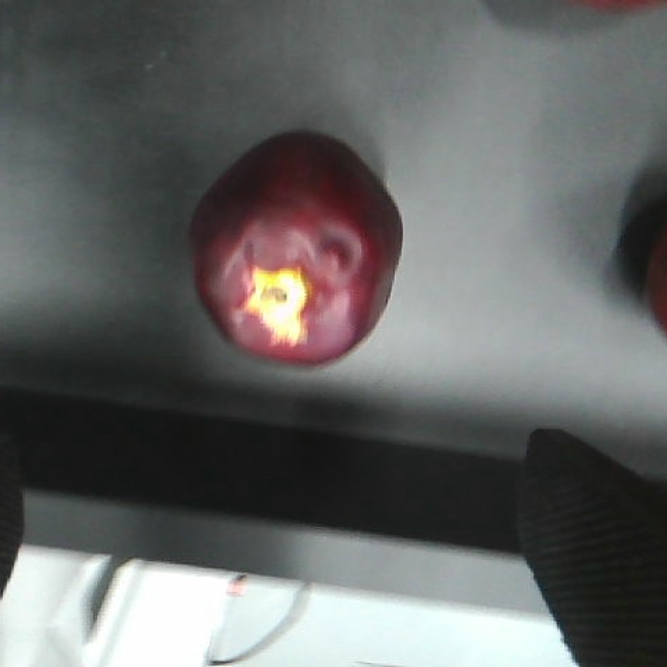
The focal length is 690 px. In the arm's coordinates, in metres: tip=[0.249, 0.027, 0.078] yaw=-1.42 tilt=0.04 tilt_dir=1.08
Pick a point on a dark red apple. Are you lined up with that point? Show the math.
Dark red apple: at (296, 232)
Spot straight below the gripper: (277, 302)
Gap right in the image ≈ 0.004 m
Gap up in the image ≈ 0.022 m
Image right, in the arm's axes = (cos(yaw), sin(yaw)) = (cos(-1.42), sin(-1.42)) = (0.150, -0.989)
Image up, in the arm's axes = (-sin(yaw), cos(yaw)) = (0.989, 0.150)
Move = gap right × image right + gap up × image up = 0.004 × (0.150, -0.989) + 0.022 × (0.989, 0.150) = (0.022, -0.001) m
Goal = tip + move = (0.249, 0.027) + (0.022, -0.001) = (0.271, 0.026) m
Distance to move = √(0.022² + (-0.001)²) = 0.022 m
Lined up (within 0.02 m)? 0.022 ≥ 0.02, so no
